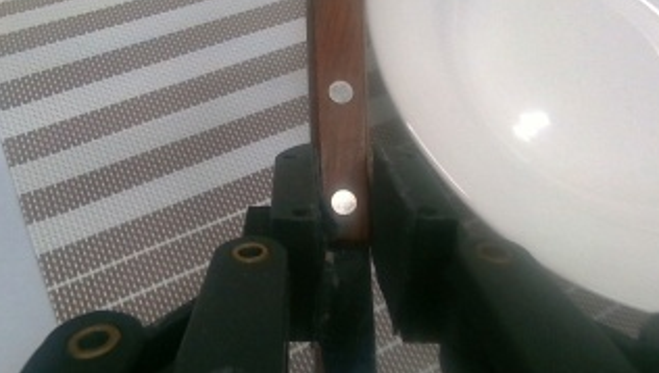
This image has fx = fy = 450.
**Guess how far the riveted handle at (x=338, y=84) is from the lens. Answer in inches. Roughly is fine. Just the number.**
4

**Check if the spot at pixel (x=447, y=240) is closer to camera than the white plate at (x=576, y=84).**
Yes.

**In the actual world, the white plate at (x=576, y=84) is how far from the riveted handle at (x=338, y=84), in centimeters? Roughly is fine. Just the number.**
15

